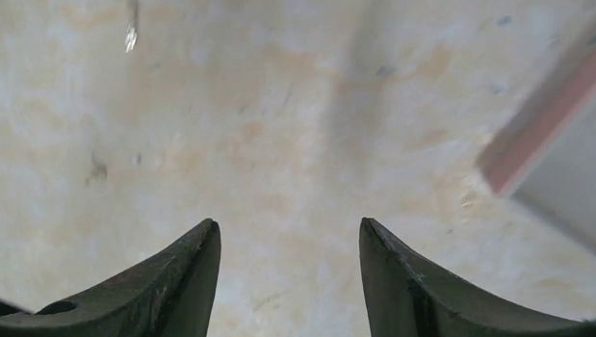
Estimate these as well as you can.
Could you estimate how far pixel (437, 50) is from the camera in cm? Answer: around 21.9 cm
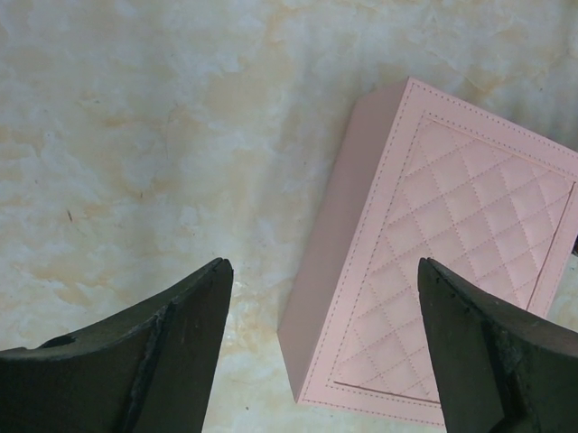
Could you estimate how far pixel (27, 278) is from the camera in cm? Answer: around 32.6 cm
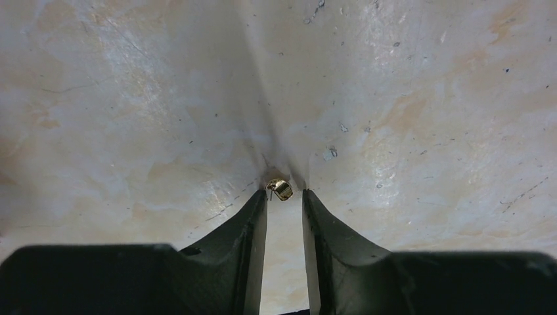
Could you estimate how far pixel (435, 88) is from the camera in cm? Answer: around 12.1 cm
